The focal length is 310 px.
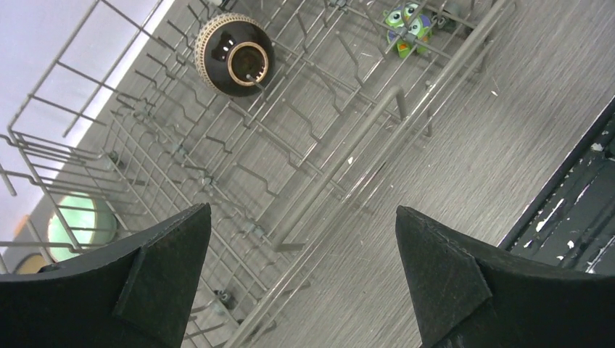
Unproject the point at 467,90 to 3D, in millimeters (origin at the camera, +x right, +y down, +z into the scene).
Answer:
(192, -102, 373)

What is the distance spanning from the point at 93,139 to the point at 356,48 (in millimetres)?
547

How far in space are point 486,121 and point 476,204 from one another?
98 mm

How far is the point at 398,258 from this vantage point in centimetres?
36.2

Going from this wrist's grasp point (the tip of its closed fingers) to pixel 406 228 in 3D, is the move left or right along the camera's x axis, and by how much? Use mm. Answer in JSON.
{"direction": "right", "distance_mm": 45}

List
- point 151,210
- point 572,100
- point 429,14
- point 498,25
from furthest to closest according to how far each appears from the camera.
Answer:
point 151,210 → point 429,14 → point 498,25 → point 572,100

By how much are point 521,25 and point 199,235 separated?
0.43 meters

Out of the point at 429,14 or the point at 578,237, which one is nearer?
the point at 578,237

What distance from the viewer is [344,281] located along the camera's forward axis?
380mm

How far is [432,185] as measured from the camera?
365 mm

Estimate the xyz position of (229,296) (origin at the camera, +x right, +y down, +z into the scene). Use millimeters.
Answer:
(-107, 167, 432)

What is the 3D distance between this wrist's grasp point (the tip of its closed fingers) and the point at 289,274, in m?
0.12

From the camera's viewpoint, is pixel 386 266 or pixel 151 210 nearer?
pixel 386 266

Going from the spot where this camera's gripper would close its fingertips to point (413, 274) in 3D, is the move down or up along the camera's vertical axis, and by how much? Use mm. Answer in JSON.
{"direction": "down", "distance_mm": 22}

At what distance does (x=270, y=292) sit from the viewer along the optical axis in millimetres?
251

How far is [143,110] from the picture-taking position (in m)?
0.58

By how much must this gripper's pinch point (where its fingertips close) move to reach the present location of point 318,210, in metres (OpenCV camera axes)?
(0.017, 0.028, 0.263)

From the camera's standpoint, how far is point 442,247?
0.322 ft

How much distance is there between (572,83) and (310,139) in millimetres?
305

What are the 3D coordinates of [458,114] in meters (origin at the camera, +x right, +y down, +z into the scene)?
(0.180, -0.074, 0.371)

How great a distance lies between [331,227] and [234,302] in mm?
173

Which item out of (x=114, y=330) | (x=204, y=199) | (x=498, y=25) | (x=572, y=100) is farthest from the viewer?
(x=204, y=199)

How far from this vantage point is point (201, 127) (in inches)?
20.38

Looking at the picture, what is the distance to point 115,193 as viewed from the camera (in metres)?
0.56

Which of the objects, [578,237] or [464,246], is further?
[578,237]

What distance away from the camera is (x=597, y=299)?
0.05 m

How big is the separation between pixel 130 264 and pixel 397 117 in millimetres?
339
